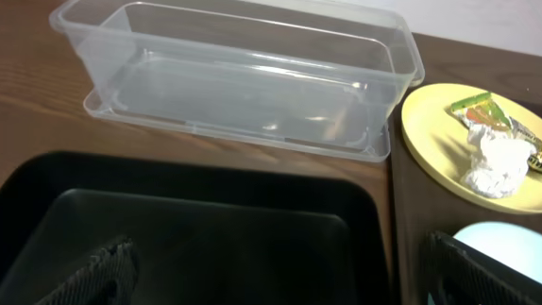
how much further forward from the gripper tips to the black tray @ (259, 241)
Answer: About 115 millimetres
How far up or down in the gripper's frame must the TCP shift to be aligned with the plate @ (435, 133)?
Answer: Down by 73 millimetres
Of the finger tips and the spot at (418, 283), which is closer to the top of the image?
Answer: The finger tips
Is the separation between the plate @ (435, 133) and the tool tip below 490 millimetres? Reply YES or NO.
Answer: YES
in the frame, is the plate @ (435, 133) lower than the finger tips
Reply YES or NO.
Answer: NO
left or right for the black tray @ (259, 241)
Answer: Left
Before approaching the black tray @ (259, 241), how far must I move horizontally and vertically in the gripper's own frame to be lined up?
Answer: Left by 14 millimetres / down by 107 millimetres
